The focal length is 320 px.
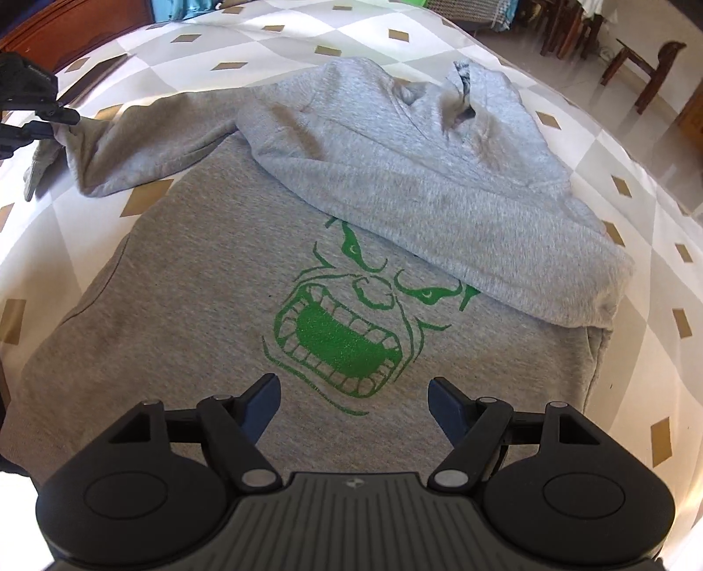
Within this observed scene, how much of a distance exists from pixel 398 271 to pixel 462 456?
0.176 metres

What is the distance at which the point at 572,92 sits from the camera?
1.199 metres

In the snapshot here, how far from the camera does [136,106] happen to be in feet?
0.816

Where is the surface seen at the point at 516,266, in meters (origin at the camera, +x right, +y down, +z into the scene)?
(0.126, -0.029, 0.232)

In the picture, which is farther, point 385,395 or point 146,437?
point 385,395

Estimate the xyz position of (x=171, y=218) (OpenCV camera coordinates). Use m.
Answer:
(-0.142, -0.067, 0.220)

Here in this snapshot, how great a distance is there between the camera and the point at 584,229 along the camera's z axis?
245 mm

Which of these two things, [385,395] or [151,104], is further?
[151,104]

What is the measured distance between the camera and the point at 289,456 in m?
0.170

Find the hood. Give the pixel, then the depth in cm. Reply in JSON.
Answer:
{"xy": [422, 185], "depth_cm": 25.1}

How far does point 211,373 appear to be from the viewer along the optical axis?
185 mm

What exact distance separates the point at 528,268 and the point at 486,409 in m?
0.185

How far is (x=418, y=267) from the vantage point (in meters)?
0.233

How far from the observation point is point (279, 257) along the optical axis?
22.4cm

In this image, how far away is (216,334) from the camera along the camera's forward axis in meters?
0.195

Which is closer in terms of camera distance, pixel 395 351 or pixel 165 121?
pixel 395 351

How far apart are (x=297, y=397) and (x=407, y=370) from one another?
69 mm

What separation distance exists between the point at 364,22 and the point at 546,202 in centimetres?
56.9

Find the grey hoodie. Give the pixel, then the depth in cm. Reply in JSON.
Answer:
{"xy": [211, 281], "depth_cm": 21.0}
